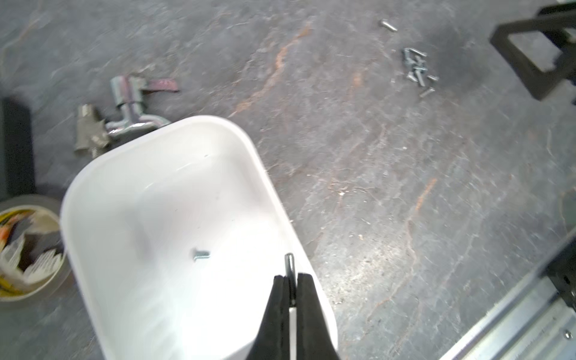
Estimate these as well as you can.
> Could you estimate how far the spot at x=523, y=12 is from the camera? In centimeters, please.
Approximately 34.4 cm
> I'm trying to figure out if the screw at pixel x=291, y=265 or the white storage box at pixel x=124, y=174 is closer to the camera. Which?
The screw
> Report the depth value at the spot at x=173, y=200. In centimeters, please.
Approximately 22.8 cm
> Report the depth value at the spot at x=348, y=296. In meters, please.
Approximately 0.234 m
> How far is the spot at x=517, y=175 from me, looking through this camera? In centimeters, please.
Approximately 28.6 cm
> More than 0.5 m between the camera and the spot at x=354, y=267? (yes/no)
No
